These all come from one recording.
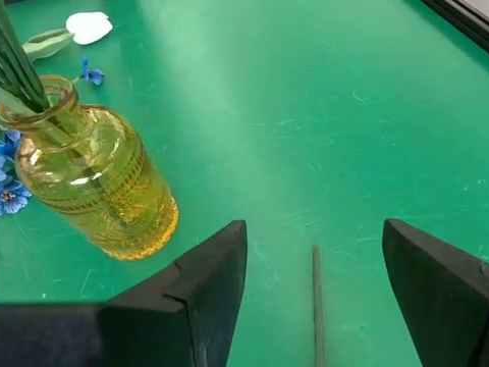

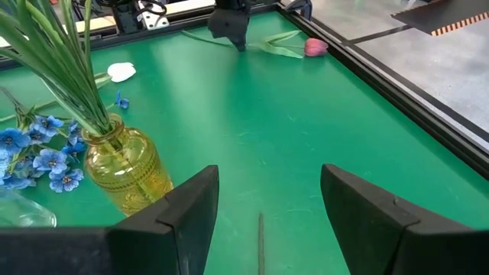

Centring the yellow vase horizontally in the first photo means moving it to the right.
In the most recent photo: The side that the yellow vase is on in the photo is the left.
